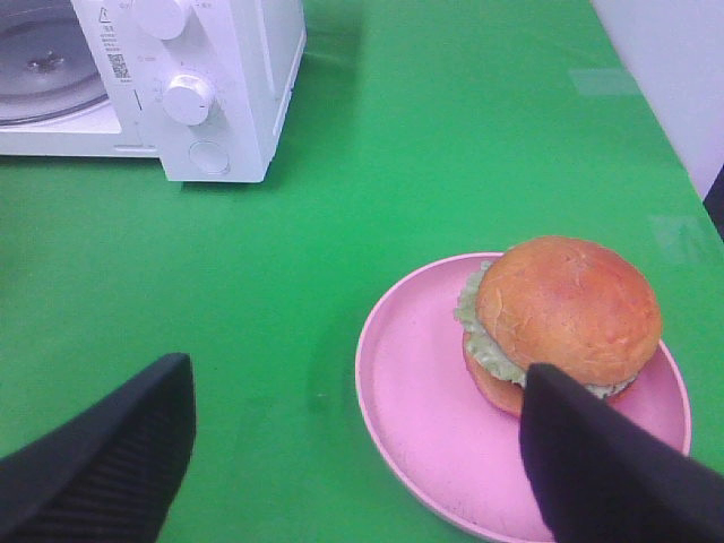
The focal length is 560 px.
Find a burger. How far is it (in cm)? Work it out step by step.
Position in the image: (562, 318)
Endpoints: (463, 339), (656, 300)
Span in the image = √((656 - 463)² + (339 - 300)²) = 197 px
Actual span ≈ 11.6 cm
Depth = focal length · actual span / span in the image = 560 · 11.6 / 197 = 33.0 cm
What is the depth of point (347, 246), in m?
0.493
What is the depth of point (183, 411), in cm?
11.1
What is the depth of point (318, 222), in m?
0.514
